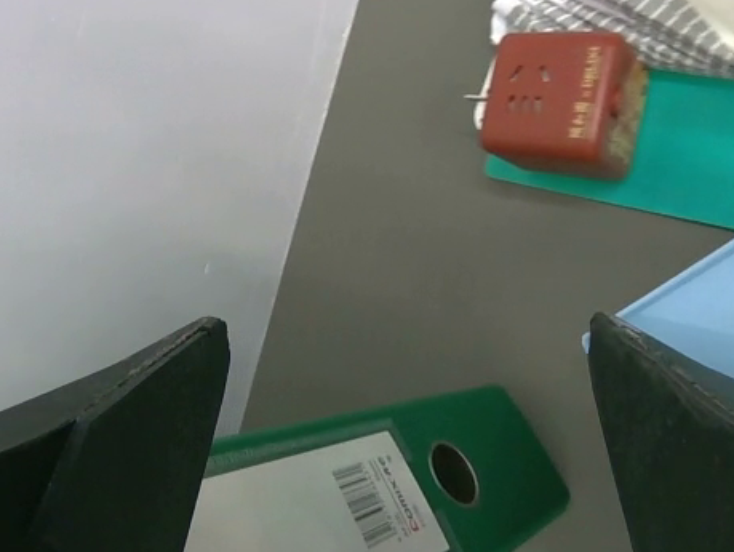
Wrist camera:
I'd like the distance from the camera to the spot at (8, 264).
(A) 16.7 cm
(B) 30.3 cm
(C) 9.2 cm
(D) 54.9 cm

(B)

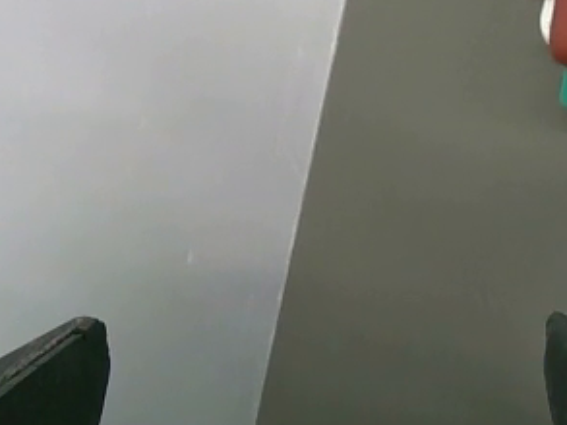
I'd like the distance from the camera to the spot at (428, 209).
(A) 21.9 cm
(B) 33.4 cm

(B)

